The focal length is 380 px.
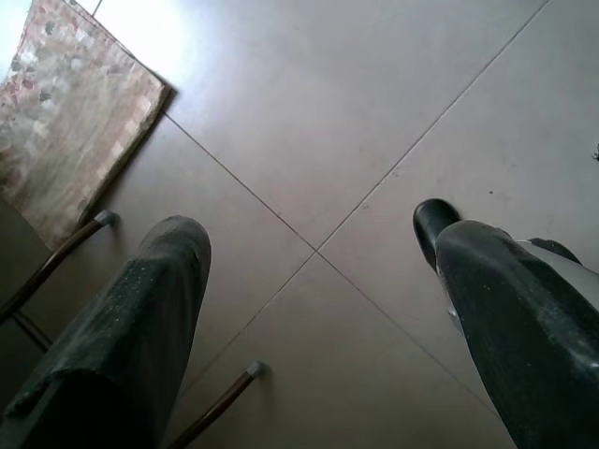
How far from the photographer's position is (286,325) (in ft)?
2.334

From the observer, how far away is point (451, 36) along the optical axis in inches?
22.35

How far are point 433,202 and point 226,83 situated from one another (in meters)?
0.405

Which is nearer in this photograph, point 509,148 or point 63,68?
point 509,148

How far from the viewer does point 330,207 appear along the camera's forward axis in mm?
654

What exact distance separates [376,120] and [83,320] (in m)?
0.604

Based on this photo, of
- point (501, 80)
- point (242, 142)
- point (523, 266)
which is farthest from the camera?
point (242, 142)

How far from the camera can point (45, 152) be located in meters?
0.750

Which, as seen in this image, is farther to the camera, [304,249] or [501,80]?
[304,249]

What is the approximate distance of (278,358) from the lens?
727 millimetres

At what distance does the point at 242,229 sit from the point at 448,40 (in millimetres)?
461

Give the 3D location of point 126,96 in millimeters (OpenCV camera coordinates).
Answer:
(-322, -238, 686)

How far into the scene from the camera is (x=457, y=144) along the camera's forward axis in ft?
1.947

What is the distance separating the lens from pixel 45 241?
782mm

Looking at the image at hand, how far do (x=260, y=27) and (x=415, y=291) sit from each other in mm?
516

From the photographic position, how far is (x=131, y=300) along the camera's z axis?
6.2 centimetres

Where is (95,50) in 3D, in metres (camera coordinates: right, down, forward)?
(-0.378, -0.323, 0.683)

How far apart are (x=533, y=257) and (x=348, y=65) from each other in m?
0.594

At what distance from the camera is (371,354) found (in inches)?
26.87

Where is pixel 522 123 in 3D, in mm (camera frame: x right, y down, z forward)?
(337, -156, 568)

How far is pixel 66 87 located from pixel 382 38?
59.0cm

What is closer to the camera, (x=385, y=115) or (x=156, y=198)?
(x=385, y=115)

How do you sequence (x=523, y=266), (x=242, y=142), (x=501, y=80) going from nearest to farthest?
1. (x=523, y=266)
2. (x=501, y=80)
3. (x=242, y=142)
